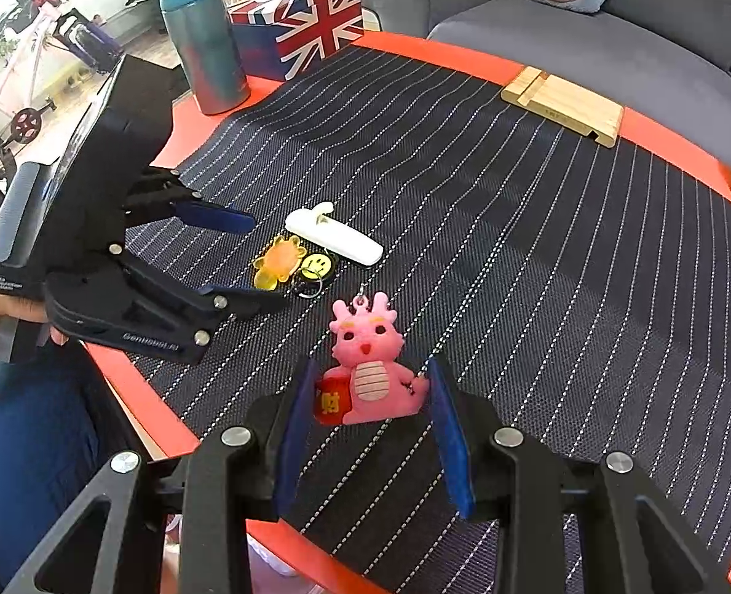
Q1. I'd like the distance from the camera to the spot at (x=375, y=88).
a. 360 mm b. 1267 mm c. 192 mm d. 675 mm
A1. a.

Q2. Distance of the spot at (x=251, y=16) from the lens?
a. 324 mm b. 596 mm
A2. a.

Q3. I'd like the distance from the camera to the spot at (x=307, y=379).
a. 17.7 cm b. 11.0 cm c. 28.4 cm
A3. b.

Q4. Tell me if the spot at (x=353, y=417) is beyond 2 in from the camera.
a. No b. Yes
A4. b.

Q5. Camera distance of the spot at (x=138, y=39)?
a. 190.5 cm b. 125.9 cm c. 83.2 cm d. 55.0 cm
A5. a.

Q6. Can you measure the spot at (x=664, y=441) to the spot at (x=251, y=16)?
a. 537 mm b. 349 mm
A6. a.

